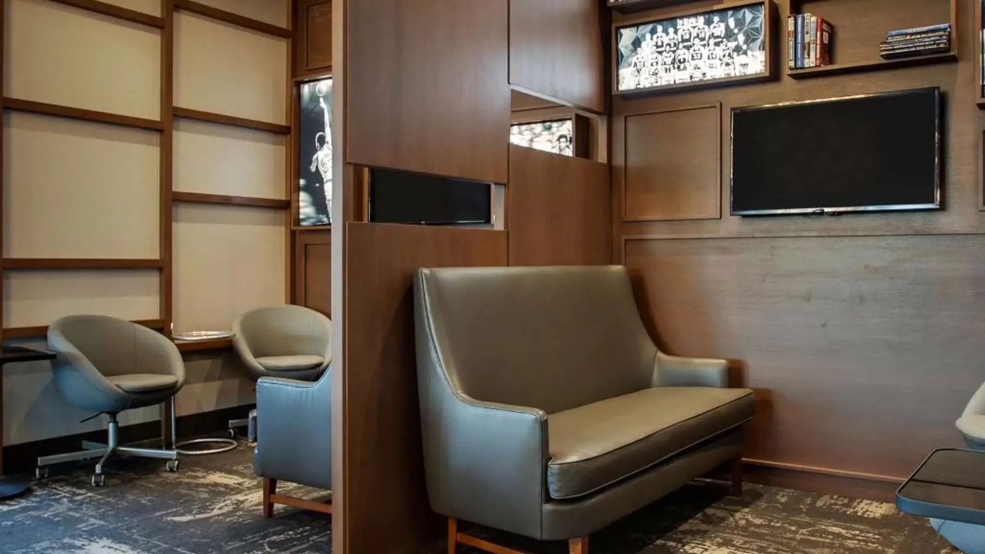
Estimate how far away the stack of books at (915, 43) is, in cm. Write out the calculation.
Opposite edges: (879, 46), (952, 37)
Real size ~ 34.8 cm
Apparent size = sqrt((952 - 879)**2 + (46 - 37)**2) = 74 px
Focal length ~ 820 px
Distance from the camera = focal length * real size / apparent size = 820 * 34.8 / 74 = 385.6 cm
